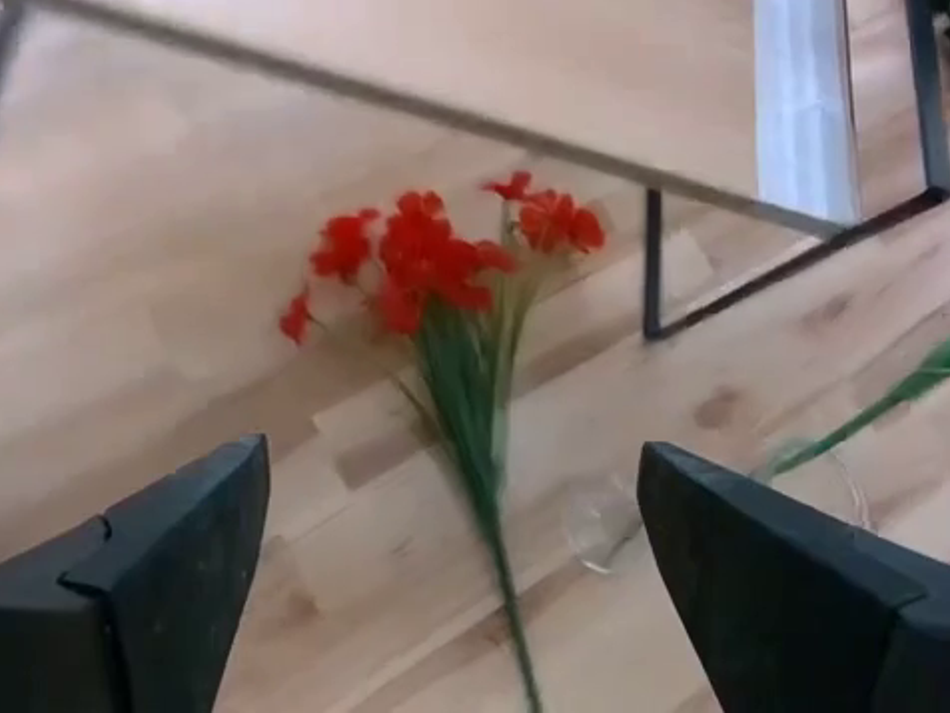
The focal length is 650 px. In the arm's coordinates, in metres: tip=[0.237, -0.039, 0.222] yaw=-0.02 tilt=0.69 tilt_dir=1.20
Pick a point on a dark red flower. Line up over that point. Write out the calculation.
Dark red flower: pixel (344, 252)
Spot straight below the gripper: (297, 524)
Offset right in the image ≈ 0.017 m
Offset up in the image ≈ 0.145 m
Image right, in the arm's axes = (cos(yaw), sin(yaw)) = (cos(-0.02), sin(-0.02)) = (1.000, -0.020)
Image up, in the arm's axes = (-sin(yaw), cos(yaw)) = (0.020, 1.000)
Move = offset right · image right + offset up · image up = 0.017 · (1.000, -0.020) + 0.145 · (0.020, 1.000) = (0.020, 0.145) m
Goal = tip + move = (0.237, -0.039) + (0.020, 0.145) = (0.257, 0.106) m
Distance to move = √(0.020² + 0.145²) = 0.146 m
Already lined up (within 0.02 m)? 0.146 ≥ 0.02, so no
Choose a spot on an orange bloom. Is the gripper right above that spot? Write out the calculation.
Orange bloom: pixel (555, 222)
Spot straight below the gripper: (297, 524)
Offset right in the image ≈ 0.142 m
Offset up in the image ≈ 0.177 m
Image right, in the arm's axes = (cos(yaw), sin(yaw)) = (cos(-0.02), sin(-0.02)) = (1.000, -0.020)
Image up, in the arm's axes = (-sin(yaw), cos(yaw)) = (0.020, 1.000)
Move = offset right · image right + offset up · image up = 0.142 · (1.000, -0.020) + 0.177 · (0.020, 1.000) = (0.146, 0.174) m
Goal = tip + move = (0.237, -0.039) + (0.146, 0.174) = (0.383, 0.135) m
Distance to move = √(0.146² + 0.174²) = 0.227 m
Lined up (within 0.02 m)? 0.227 ≥ 0.02, so no
